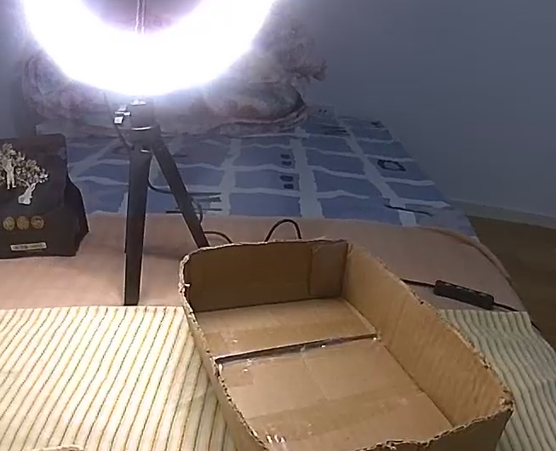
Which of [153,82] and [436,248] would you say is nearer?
[153,82]

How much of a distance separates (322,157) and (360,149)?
16.5 cm

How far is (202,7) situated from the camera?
16.88 inches

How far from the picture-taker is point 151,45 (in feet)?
1.508

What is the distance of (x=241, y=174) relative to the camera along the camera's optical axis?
0.992 m

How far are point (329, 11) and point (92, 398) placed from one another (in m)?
1.577

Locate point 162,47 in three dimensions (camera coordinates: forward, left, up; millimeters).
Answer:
(457, 100, 168)

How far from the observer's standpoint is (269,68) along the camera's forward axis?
1231 mm

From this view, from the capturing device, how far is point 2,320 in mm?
451

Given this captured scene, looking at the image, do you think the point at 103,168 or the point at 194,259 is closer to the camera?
the point at 194,259

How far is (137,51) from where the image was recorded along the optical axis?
0.465m

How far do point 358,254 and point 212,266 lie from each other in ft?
0.452

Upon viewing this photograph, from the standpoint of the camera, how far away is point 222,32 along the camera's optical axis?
43.9 centimetres

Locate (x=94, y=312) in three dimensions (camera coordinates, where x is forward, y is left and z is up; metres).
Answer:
(0.473, 0.175, -0.080)

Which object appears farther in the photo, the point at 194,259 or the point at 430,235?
the point at 430,235

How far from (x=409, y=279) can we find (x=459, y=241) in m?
0.175

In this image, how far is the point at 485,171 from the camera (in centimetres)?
184.4

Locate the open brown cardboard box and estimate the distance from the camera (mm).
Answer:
(455,351), 360 mm
